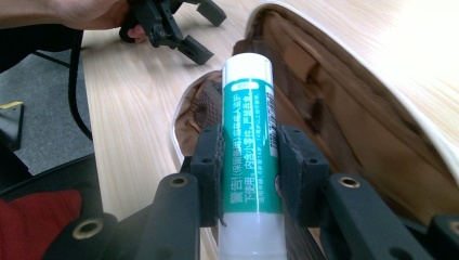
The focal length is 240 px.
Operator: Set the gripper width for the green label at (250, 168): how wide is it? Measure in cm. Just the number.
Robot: 2.1
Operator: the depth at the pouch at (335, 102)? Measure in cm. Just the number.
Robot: 14.8
